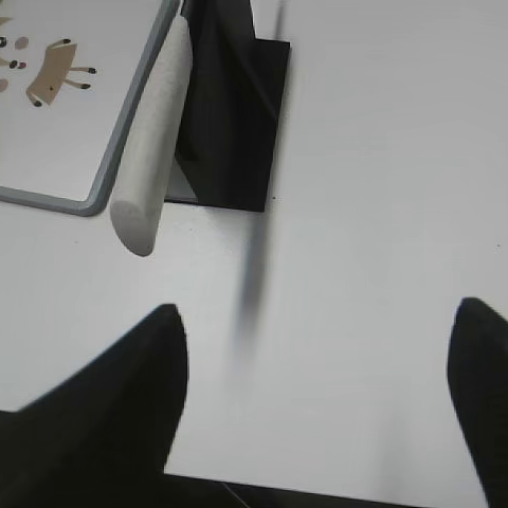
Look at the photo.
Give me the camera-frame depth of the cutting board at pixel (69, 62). 0.428 metres
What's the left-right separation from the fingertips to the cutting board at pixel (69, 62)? Left by 0.199 metres
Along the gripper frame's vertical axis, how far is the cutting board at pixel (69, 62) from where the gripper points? Up by 0.024 metres
